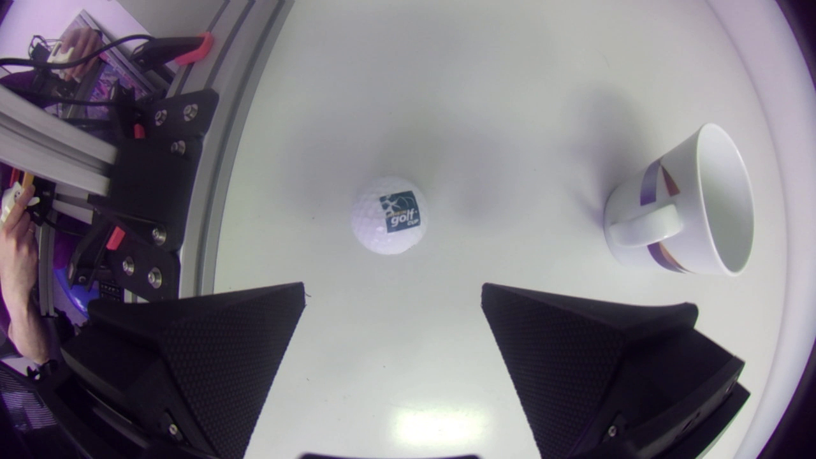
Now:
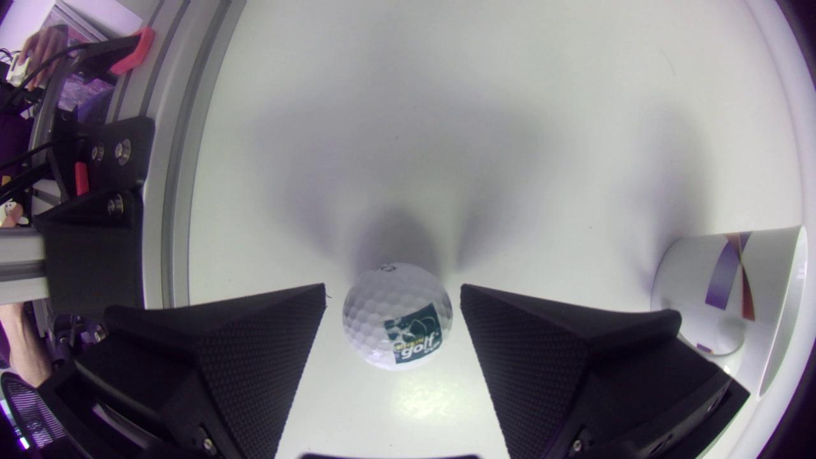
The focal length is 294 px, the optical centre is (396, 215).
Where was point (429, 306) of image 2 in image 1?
[410, 191]
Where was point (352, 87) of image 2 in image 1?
[362, 82]
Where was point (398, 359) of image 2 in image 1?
[388, 228]
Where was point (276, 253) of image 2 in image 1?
[301, 190]
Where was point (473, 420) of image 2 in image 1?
[457, 336]
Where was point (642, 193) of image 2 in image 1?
[580, 148]
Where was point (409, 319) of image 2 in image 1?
[396, 196]
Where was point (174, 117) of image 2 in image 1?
[233, 92]
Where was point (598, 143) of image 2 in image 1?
[537, 113]
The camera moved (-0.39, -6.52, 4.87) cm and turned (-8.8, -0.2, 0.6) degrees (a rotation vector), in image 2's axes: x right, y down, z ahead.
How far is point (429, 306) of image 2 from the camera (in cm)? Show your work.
Same point in image 1: (410, 191)
Lens distortion: small
Corrected for the turn = (410, 191) rotated by (8.8, 0.2, -0.6) degrees = (411, 144)
Shift in y = 144 − 306 = -162 px
Pixels from centre = 144 − 215 = -71 px
Depth = (focal length × move down − pixels from centre × move ahead) ÷ shift = (294 × (-6.52) − (-71) × 4.87) ÷ (-162) = (-1916.88 − (-345.77)) ÷ (-162) = -1571.11 ÷ (-162) = 9.7 cm
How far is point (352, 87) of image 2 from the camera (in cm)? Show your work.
Same point in image 1: (362, 82)
Lens distortion: too large to triangulate
Depth ≈ 13.7 cm
